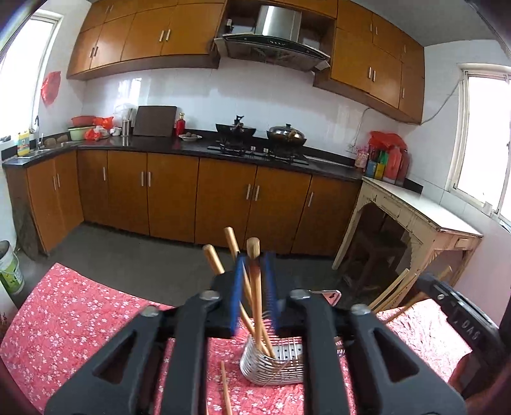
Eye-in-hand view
Weighing the pot @ column 290, row 136 against the basket @ column 265, row 375 for camera distance, the nearer is the basket.
In real life, the pot @ column 290, row 136 is about 28.5cm long.
